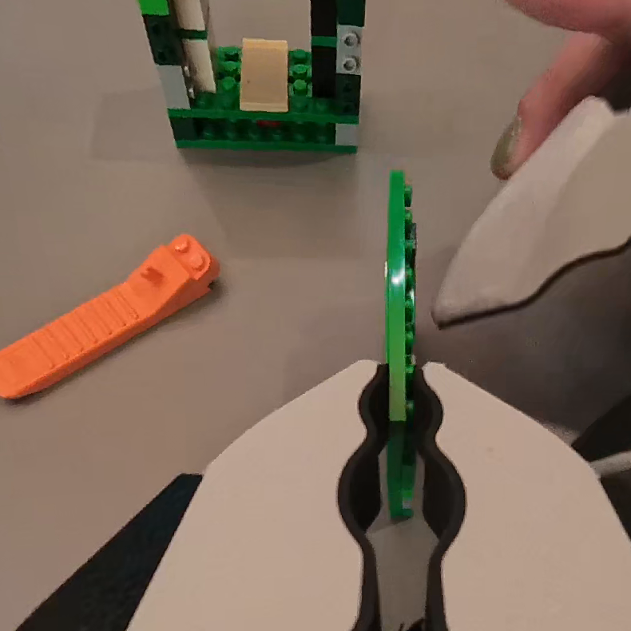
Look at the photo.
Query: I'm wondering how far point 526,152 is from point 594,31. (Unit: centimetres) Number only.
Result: 3.0
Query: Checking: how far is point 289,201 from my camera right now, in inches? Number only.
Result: 9.3
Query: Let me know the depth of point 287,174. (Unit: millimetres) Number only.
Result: 243
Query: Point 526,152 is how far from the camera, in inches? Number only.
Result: 6.4
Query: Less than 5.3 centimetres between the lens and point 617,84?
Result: no
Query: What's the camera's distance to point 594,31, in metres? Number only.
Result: 0.142
